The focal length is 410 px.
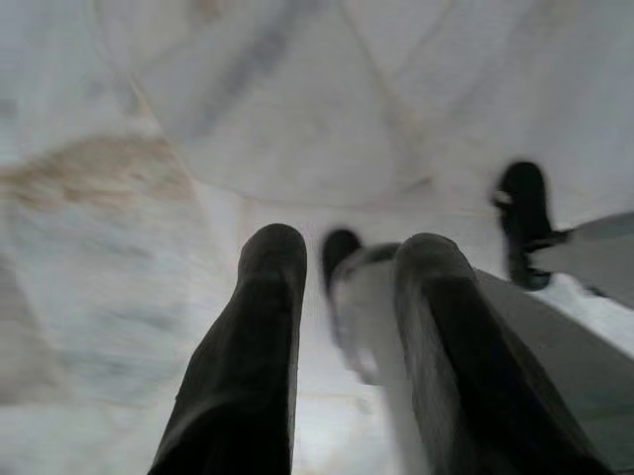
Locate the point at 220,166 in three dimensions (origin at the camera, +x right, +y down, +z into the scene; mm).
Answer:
(-146, -100, 601)

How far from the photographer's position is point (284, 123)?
0.59 metres

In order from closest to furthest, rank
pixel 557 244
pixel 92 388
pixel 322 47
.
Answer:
1. pixel 557 244
2. pixel 322 47
3. pixel 92 388

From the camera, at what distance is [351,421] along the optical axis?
0.67 metres

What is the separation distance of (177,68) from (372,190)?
13.05 inches

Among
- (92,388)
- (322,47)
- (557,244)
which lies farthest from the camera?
(92,388)

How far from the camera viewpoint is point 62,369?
2.134 ft

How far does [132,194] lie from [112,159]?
0.188 feet

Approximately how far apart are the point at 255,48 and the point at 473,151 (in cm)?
35.0

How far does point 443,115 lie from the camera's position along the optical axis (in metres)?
0.59

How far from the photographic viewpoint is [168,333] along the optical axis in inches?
25.21

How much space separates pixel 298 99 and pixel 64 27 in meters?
0.34

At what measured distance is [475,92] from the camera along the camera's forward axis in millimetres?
589

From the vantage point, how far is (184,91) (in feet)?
1.92

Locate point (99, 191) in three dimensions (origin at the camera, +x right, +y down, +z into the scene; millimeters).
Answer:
(-328, -64, 606)

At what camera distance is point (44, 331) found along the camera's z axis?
64.0 centimetres

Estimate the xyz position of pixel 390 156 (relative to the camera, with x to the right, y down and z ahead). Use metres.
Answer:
(0.106, -0.115, 0.602)

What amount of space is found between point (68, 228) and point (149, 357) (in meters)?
0.24

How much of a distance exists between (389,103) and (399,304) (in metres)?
0.54

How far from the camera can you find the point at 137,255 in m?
0.62

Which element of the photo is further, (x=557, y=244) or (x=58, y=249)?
(x=58, y=249)

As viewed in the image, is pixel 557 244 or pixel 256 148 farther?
pixel 256 148
